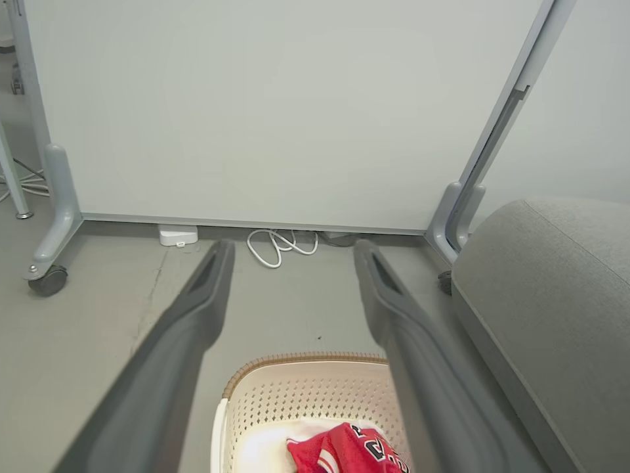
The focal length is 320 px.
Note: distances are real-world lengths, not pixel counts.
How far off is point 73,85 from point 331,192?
0.57m

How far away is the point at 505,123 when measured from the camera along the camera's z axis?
77.8 cm

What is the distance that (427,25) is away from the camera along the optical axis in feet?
2.01

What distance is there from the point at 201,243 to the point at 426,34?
2.282ft

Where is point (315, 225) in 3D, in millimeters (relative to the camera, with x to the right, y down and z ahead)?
(2, -30, 858)

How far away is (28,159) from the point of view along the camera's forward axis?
1.02 meters

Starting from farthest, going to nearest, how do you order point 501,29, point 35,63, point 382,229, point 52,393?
point 382,229
point 501,29
point 35,63
point 52,393

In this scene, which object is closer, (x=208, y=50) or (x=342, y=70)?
(x=208, y=50)

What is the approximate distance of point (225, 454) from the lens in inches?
14.18

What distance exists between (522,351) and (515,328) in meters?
0.04

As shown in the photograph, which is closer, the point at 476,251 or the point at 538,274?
the point at 538,274

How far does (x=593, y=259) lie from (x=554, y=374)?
0.17m

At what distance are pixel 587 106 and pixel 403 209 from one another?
0.51 m

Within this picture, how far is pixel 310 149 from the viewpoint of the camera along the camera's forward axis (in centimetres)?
72.4

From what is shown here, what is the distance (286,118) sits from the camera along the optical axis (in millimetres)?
673

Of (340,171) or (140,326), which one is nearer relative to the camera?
(140,326)

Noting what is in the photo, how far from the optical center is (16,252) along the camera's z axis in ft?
2.22

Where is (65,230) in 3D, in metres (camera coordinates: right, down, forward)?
(-0.537, -0.012, 0.660)

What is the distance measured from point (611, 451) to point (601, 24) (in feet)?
2.68

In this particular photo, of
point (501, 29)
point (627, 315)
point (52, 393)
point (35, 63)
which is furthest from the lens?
point (501, 29)

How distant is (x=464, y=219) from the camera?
0.93 meters

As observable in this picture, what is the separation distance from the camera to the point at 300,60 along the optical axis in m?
0.61

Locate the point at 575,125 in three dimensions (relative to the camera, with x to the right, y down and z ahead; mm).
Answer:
(669, -286, 809)
